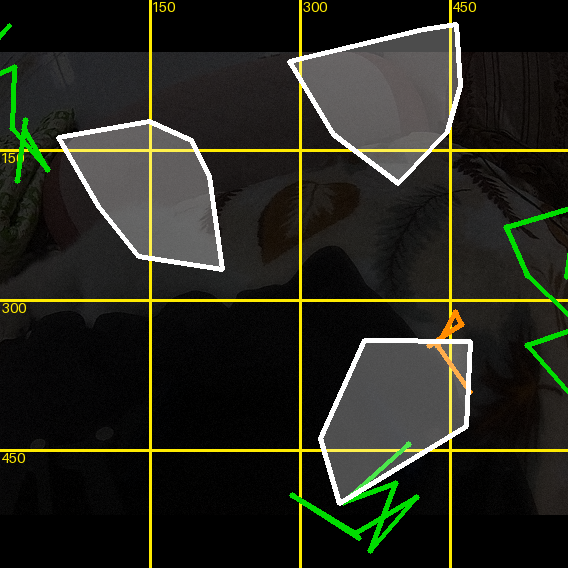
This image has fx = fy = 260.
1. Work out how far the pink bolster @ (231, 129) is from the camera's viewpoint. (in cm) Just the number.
35.6
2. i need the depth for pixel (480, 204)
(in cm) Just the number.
25.5
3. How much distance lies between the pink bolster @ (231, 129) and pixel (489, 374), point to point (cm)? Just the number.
43.5
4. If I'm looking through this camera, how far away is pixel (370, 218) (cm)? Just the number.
25.9
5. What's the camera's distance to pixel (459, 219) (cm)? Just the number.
22.8
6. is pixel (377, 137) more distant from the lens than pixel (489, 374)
Yes.
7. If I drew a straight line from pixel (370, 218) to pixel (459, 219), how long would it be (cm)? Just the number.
10.1
